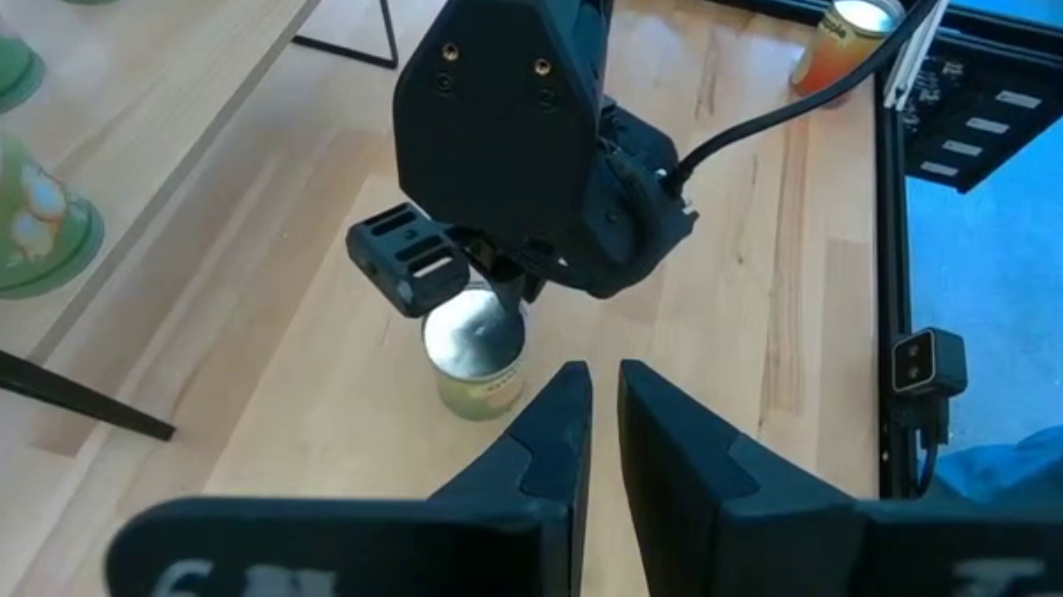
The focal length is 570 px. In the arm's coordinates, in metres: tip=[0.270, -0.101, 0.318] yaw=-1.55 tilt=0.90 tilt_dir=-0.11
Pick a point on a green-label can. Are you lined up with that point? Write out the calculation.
Green-label can: at (7, 62)
Where the gripper would land if lowered straight down: (487, 559)
Error right in the picture: about -0.311 m
Error up in the picture: about 0.252 m
Picture right, in the arm's axes = (cos(yaw), sin(yaw)) = (cos(-1.55), sin(-1.55)) = (0.021, -1.000)
Picture up, in the arm's axes = (-sin(yaw), cos(yaw)) = (1.000, 0.021)
Move = error right * picture right + error up * picture up = -0.311 * (0.021, -1.000) + 0.252 * (1.000, 0.021) = (0.245, 0.316) m
New position = tip + move = (0.270, -0.101) + (0.245, 0.316) = (0.515, 0.215) m
Distance to move = sqrt(0.245^2 + 0.316^2) = 0.400 m
Lined up (within 0.02 m)? 0.400 >= 0.02, so no
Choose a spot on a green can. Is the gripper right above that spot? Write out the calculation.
Green can: at (39, 228)
Where the gripper would land if lowered straight down: (487, 559)
Error right in the picture: about -0.236 m
Error up in the picture: about 0.127 m
Picture right, in the arm's axes = (cos(yaw), sin(yaw)) = (cos(-1.55), sin(-1.55)) = (0.021, -1.000)
Picture up, in the arm's axes = (-sin(yaw), cos(yaw)) = (1.000, 0.021)
Move = error right * picture right + error up * picture up = -0.236 * (0.021, -1.000) + 0.127 * (1.000, 0.021) = (0.122, 0.239) m
New position = tip + move = (0.270, -0.101) + (0.122, 0.239) = (0.392, 0.138) m
Distance to move = sqrt(0.122^2 + 0.239^2) = 0.268 m
Lined up (within 0.02 m)? 0.268 >= 0.02, so no
